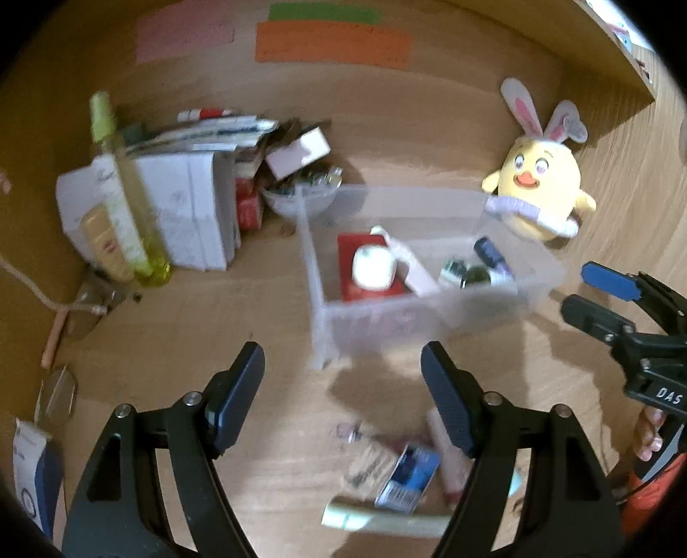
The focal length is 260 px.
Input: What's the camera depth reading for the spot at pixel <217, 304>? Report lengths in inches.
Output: 9.5 in.
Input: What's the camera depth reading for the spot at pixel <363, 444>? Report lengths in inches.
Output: 6.4 in.
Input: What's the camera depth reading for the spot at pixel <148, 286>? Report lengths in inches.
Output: 9.5 in.
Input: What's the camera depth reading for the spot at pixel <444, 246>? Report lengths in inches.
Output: 13.2 in.
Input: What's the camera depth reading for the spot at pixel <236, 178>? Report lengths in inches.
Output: 10.1 in.
